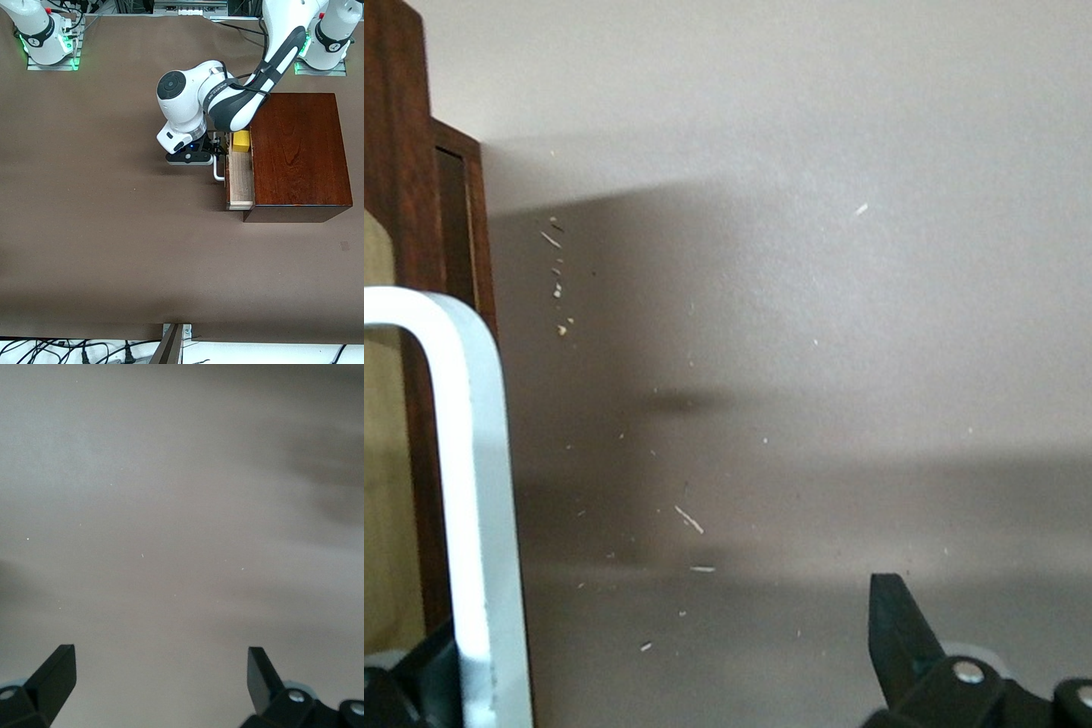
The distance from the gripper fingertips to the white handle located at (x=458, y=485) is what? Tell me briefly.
Distance is 7.8 cm.
